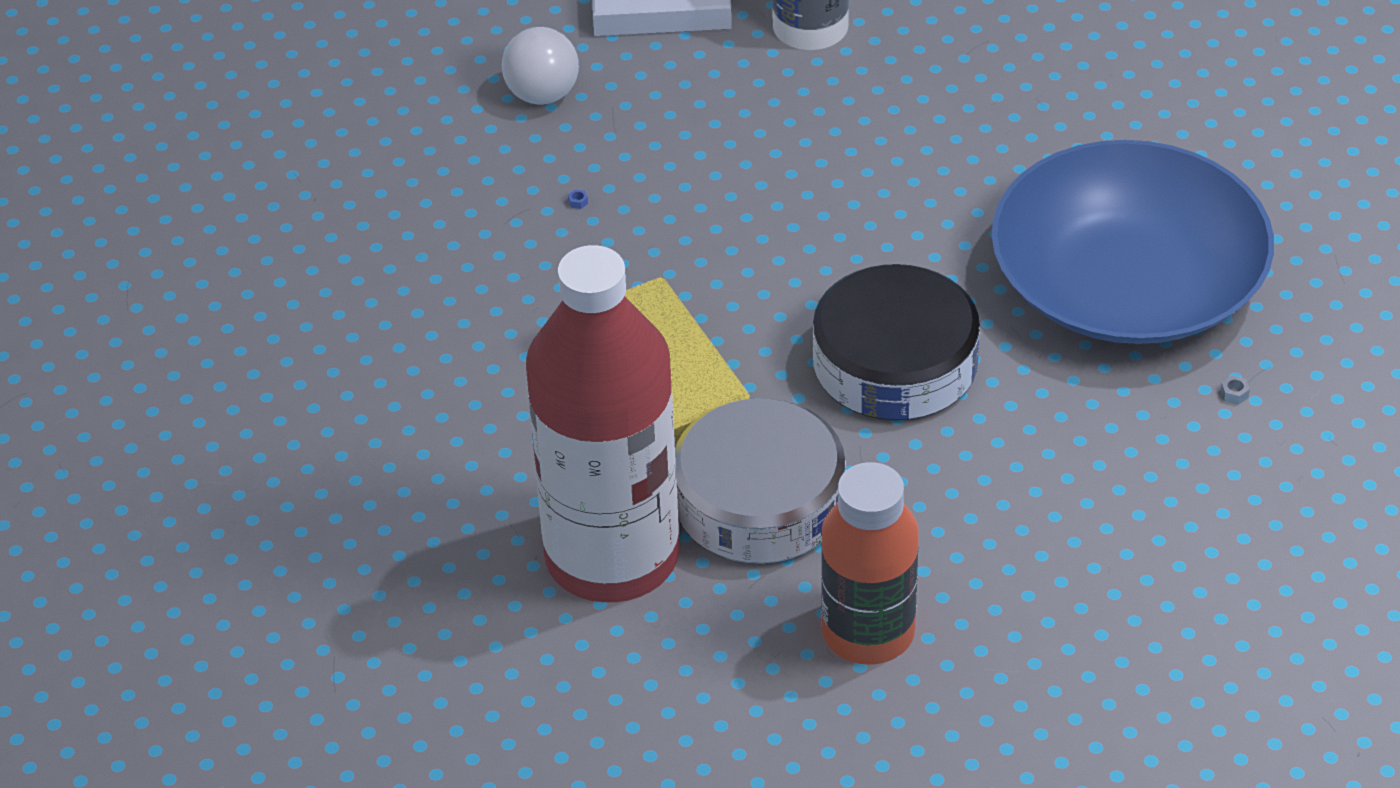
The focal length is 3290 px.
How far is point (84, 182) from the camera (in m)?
1.808
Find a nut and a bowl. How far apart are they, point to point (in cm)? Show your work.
Nut: pixel (1235, 384), depth ≈ 167.9 cm
Bowl: pixel (1132, 240), depth ≈ 175.0 cm
Difference across the image ≈ 8.8 cm
Depth difference = 175.0 - 167.9 = 7.1 cm
Straight-line distance = √(difference across the image² + depth difference²) = √(8.8² + 7.1²) = 11.3 cm
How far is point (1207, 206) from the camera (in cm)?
174.9
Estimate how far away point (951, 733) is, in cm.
153.9
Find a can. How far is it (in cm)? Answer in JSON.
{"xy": [757, 479], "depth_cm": 160.2}
